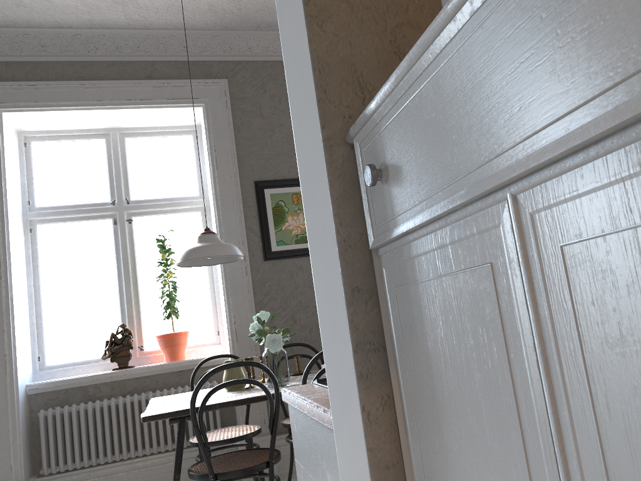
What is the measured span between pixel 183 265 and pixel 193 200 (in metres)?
1.38

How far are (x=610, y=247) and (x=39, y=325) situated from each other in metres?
4.41

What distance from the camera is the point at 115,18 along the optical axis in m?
3.85

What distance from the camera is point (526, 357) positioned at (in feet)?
1.45

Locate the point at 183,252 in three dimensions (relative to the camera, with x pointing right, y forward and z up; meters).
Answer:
(-0.87, 3.00, -0.07)

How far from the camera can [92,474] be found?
3744 mm

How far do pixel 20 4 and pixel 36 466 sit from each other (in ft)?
9.92

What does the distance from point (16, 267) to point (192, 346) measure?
1331 mm

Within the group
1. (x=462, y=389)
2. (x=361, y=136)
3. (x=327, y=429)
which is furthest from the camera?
(x=327, y=429)

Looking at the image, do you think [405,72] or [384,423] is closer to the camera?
[405,72]

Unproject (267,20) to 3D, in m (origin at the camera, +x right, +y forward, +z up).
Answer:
(-0.57, 4.14, 1.64)

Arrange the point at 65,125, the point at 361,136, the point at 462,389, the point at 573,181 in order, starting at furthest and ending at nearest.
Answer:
1. the point at 65,125
2. the point at 361,136
3. the point at 462,389
4. the point at 573,181

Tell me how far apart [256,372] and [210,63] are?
93.3 inches

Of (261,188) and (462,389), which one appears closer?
(462,389)

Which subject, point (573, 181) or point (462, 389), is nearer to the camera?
point (573, 181)

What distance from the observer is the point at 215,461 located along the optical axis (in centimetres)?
271

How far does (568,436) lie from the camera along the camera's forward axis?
40cm

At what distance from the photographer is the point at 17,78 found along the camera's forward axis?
3894mm

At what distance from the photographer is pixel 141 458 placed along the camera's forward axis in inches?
151

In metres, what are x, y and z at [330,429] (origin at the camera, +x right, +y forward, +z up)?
(-0.03, 1.14, -0.39)

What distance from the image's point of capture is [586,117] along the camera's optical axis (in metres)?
0.35

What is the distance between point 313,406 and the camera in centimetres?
122

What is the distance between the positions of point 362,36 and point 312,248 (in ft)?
1.11
